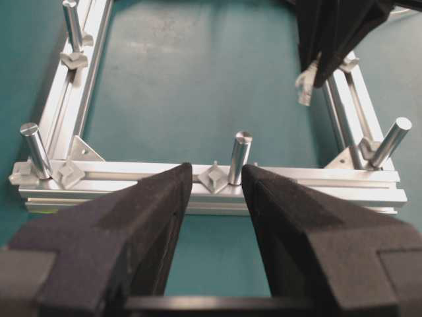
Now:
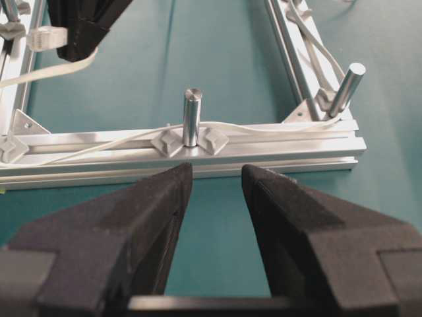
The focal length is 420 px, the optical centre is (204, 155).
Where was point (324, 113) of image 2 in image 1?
[366, 162]
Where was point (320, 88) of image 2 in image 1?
[364, 137]
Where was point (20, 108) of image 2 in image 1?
[78, 135]
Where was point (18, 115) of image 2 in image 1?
[76, 142]
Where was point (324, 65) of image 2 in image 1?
[368, 115]
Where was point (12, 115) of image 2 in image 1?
[71, 141]
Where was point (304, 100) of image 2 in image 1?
[347, 147]
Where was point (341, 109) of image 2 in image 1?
[384, 160]
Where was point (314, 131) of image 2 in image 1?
[355, 178]
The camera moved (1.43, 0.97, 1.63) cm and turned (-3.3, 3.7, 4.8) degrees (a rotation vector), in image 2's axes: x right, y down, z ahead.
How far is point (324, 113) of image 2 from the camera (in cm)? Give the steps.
Same point in image 1: (366, 162)
Lens distortion: small
With the camera's turn undone = (366, 162) rotated by (3.3, -3.7, -4.8) degrees = (335, 126)
Shift in y = 126 − 113 = 13 px
Pixels from centre = 126 − 155 = -29 px
Depth = (focal length × move down − pixels from centre × move ahead) / shift = (420 × 0.97 − (-29) × 1.63) / 13 = (407.4 − (-47.27)) / 13 = 454.67 / 13 = 35.0 cm
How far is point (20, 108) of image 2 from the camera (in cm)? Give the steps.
Same point in image 1: (78, 135)
Lens distortion: small
With the camera's turn undone = (78, 135) rotated by (3.3, -3.7, -4.8) degrees = (45, 122)
Shift in x = 45 − 20 = 25 px
Pixels from centre = 45 − 204 = -159 px
Depth = (focal length × move right − pixels from centre × move ahead) / shift = (420 × 1.43 − (-159) × 1.63) / 25 = (600.6 − (-259.17)) / 25 = 859.77 / 25 = 34.4 cm
